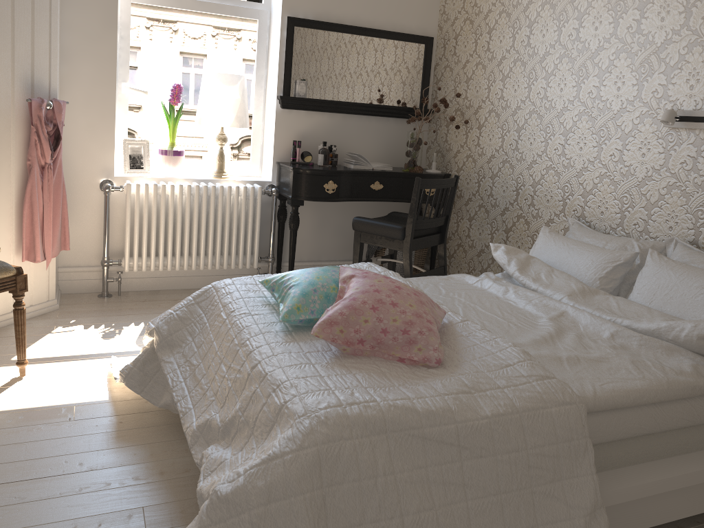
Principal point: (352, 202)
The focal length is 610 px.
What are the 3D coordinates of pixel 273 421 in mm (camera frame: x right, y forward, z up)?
(-176, 1370, -493)

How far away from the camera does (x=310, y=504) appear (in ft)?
3.85

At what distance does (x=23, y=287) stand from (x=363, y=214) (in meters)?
2.29

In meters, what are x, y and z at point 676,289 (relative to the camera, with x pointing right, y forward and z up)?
(1.13, 2.10, -0.30)

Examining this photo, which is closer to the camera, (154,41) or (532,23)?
(532,23)

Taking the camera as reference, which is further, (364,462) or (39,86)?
(39,86)

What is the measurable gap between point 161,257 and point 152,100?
100 cm

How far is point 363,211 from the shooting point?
13.8ft

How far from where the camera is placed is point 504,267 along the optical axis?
103 inches

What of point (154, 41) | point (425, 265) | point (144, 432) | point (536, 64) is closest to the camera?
point (144, 432)

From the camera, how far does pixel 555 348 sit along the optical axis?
6.09ft

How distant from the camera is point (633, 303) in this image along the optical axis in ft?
7.03

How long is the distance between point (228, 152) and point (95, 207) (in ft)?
3.01

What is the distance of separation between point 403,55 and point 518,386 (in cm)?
304

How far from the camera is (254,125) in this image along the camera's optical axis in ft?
13.3

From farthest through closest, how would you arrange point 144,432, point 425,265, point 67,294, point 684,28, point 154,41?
point 425,265, point 154,41, point 67,294, point 684,28, point 144,432

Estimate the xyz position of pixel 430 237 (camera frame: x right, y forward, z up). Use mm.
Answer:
(445, 3429, -196)

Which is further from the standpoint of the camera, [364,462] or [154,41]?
[154,41]

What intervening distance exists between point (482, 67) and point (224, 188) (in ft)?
5.73

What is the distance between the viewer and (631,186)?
8.84 ft

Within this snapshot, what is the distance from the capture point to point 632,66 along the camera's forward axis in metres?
2.70

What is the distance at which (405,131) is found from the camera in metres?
4.25

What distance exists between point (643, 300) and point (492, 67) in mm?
1871
